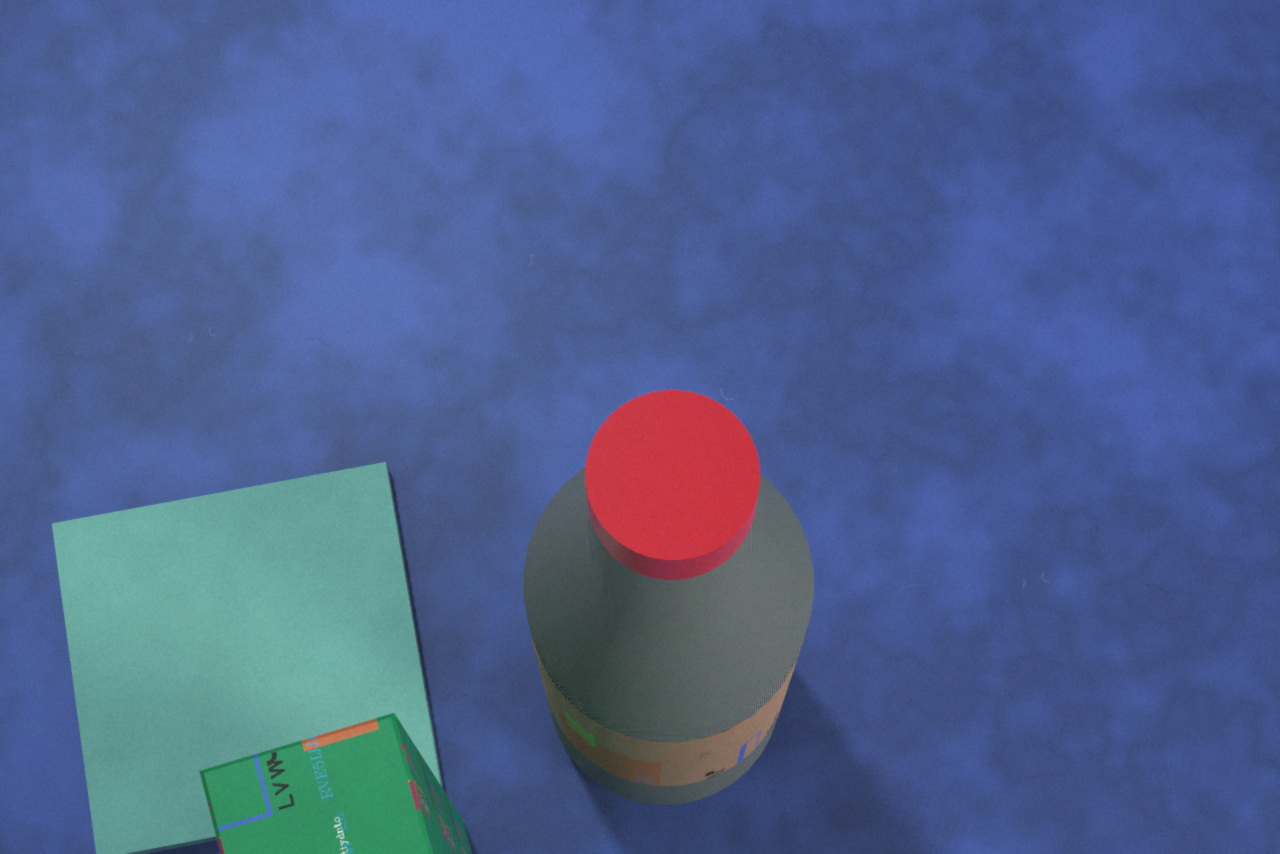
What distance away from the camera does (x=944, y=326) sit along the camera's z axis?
68.8 centimetres

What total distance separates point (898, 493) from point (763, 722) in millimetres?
116

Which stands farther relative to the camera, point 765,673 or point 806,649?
point 806,649

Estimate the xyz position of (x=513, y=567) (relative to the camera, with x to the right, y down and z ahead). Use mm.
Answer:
(-33, 37, 671)

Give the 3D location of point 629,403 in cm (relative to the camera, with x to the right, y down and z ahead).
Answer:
(-0.2, -0.4, 44.3)

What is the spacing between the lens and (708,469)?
17.32 inches

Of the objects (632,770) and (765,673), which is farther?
(632,770)

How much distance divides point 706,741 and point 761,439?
146mm

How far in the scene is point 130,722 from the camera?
65.4cm

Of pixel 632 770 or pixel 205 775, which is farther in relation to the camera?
pixel 632 770

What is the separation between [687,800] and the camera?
0.651 m

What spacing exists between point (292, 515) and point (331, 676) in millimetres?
44

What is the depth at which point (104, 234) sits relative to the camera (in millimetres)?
695

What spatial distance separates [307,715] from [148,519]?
6.7 cm

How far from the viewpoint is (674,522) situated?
17.22 inches

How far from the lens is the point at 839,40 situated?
70.9cm

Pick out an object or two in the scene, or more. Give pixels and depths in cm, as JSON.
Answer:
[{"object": "tile", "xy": [232, 640], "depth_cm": 65.9}]

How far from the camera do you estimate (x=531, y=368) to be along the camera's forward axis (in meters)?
0.685
